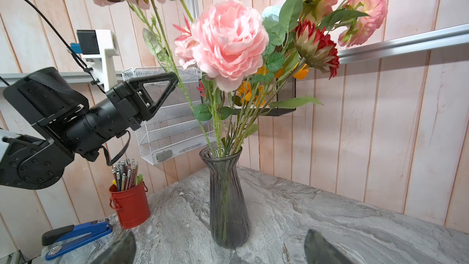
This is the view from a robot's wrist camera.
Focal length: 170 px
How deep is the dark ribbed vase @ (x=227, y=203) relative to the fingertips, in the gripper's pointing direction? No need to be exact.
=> About 9 inches along the axis.
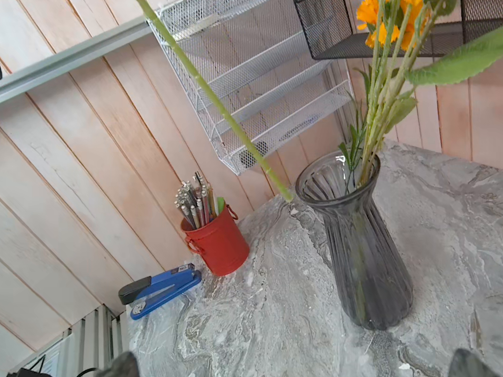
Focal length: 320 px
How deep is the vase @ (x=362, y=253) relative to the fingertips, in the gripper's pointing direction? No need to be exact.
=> About 9 inches along the axis.
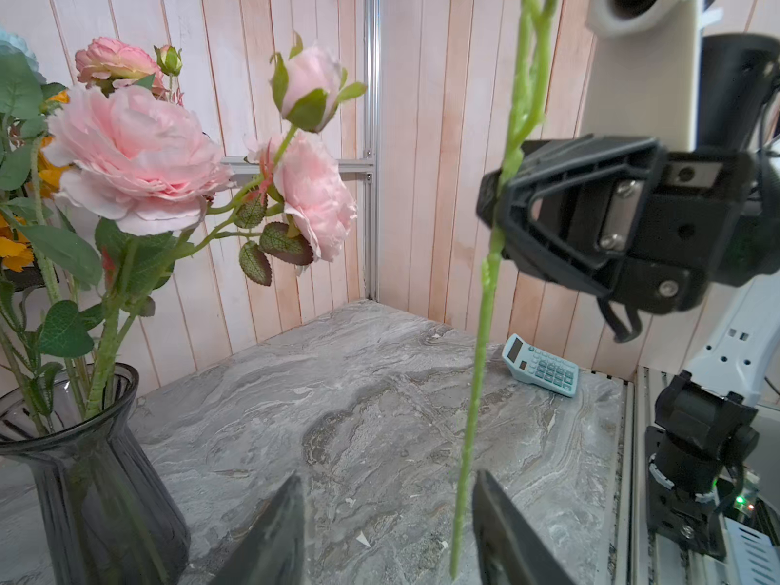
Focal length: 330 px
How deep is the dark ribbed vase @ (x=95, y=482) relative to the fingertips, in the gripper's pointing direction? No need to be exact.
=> About 4 inches along the axis.
